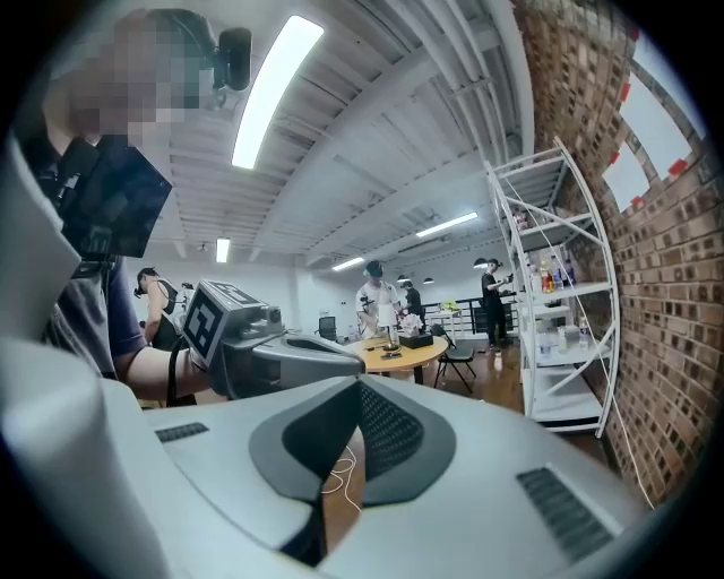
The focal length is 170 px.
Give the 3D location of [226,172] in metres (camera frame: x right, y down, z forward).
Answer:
(-1.680, -1.448, 1.562)

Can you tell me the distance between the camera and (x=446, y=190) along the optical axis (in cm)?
209.0

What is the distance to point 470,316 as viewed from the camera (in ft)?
11.472

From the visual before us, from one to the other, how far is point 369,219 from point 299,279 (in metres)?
2.675

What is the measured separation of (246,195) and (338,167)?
143.5 centimetres

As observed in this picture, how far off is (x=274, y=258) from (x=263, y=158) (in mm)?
3115

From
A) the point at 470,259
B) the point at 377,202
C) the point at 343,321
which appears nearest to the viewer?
the point at 377,202

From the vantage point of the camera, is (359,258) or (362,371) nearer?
(362,371)

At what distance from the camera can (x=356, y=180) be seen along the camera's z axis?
2.262 meters

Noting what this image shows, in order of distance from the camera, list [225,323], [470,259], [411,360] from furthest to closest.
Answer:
[470,259], [411,360], [225,323]

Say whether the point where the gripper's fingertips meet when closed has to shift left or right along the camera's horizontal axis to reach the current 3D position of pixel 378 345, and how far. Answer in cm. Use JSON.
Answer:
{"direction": "right", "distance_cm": 16.7}

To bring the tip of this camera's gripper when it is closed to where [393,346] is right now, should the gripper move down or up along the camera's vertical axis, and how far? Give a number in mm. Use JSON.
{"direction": "down", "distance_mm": 424}

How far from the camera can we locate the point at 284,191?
2135 mm

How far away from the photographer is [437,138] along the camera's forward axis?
1558mm

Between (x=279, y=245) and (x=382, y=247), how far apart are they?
8.732ft

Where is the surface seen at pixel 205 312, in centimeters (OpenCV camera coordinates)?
(-13.8, 2.2, 12.0)

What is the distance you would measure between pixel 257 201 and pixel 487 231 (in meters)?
5.322

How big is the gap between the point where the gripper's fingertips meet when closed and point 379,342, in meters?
1.600

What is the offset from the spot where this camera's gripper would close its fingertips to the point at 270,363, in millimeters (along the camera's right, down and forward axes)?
(-67, 10, 18)

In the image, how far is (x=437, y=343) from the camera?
1.264 meters

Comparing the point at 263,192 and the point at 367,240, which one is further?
the point at 367,240

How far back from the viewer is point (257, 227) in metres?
3.023

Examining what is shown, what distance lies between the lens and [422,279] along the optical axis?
14.934ft

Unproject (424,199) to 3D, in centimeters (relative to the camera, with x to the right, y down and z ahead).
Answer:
(96.4, -132.8, 231.3)

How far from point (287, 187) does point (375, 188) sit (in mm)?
1324

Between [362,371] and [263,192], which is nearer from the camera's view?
[362,371]

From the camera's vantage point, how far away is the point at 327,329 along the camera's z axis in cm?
422.1
